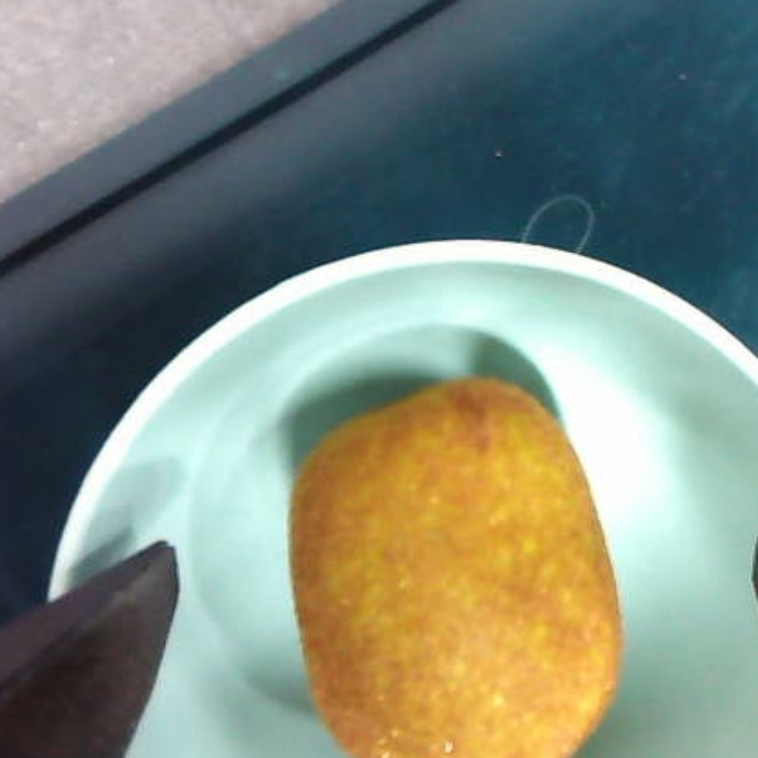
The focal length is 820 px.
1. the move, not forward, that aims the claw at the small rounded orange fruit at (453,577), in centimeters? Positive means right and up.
[-0.4, -0.7]
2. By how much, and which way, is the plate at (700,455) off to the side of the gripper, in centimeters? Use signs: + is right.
+4.4
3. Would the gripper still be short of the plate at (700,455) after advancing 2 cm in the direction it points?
yes
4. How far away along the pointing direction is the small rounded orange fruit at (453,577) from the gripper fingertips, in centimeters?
0.5
